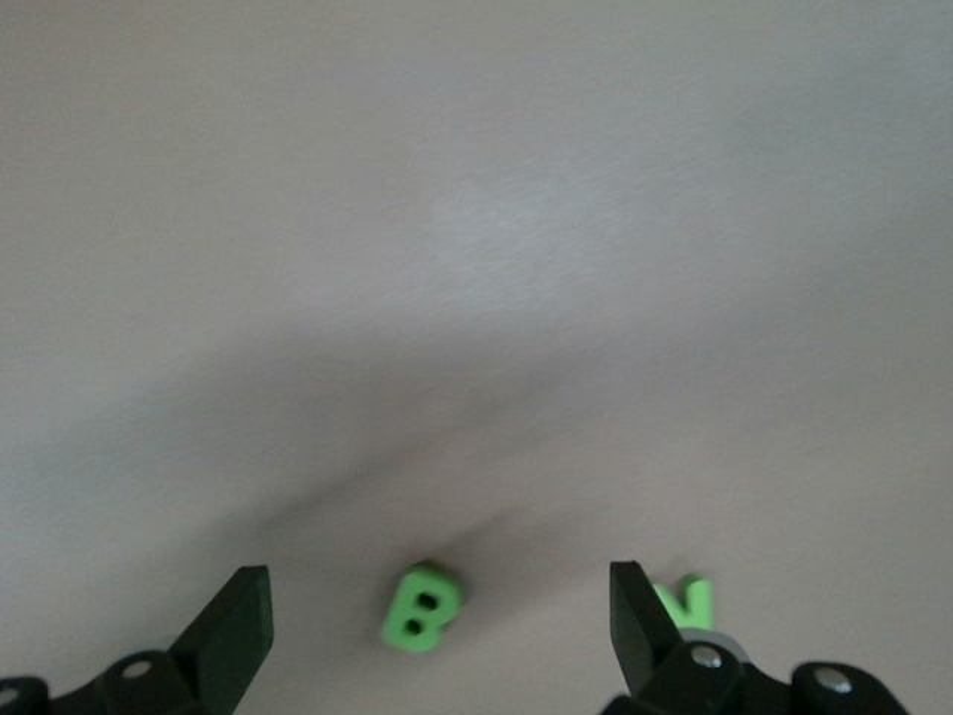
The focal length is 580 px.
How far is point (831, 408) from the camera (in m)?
0.234
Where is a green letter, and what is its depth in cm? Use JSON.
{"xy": [428, 599], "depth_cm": 22.8}
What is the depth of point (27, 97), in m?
0.205
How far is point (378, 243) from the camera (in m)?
0.217
